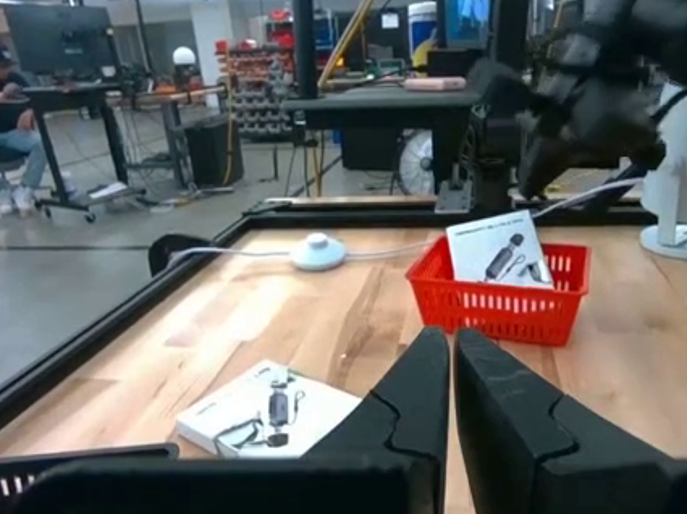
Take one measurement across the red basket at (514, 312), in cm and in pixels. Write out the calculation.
Physical size ≈ 15.0 cm
Edge pixels: (412, 287), (583, 296)
Size in pixels = √((583 - 412)² + (296 - 287)²) = 171 px
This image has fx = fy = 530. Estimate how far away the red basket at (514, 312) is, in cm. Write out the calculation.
Depth = focal length · physical size / size in pixels = 530 · 15.0 / 171 = 46.5 cm
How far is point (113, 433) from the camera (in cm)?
39.5
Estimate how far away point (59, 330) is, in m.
2.02
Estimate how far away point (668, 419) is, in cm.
37.3
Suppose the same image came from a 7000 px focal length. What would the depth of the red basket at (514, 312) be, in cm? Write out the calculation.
Depth = focal length · physical size / size in pixels = 7000 · 15.0 / 171 = 614.0 cm
